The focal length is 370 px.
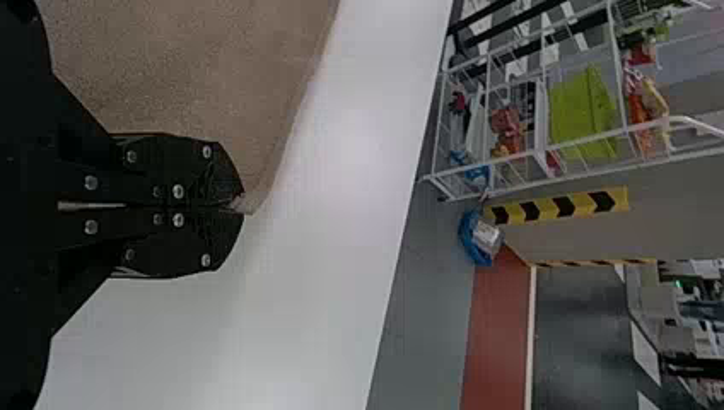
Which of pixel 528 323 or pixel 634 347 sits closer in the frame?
pixel 528 323

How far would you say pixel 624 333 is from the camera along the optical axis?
5005 millimetres

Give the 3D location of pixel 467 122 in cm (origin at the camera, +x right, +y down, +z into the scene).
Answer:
(57.2, -46.8, 213.3)

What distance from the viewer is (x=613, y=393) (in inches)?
164.19

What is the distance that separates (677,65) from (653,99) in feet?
3.077

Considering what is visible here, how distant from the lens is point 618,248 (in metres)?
2.289

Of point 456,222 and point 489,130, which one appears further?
point 456,222

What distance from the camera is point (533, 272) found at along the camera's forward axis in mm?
2946

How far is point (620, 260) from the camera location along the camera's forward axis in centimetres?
240.5

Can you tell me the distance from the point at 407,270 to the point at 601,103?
1.111m

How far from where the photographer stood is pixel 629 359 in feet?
16.417

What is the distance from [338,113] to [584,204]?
79.11 inches

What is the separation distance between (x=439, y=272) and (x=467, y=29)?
1683 millimetres

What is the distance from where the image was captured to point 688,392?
27.932ft

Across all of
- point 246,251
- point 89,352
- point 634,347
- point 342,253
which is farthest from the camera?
point 634,347

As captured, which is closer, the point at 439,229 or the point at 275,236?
the point at 275,236

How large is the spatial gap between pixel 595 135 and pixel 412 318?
108.1 centimetres

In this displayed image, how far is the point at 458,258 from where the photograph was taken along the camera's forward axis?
212.0 cm

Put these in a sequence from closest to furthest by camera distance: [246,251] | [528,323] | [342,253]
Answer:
1. [246,251]
2. [342,253]
3. [528,323]

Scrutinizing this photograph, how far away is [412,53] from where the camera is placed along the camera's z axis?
57.2 cm

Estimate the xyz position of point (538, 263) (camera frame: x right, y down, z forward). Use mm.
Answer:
(1298, 459, 2801)

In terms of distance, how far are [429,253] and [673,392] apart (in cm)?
842.2

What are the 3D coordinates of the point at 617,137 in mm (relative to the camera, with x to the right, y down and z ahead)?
(1060, -280, 1560)
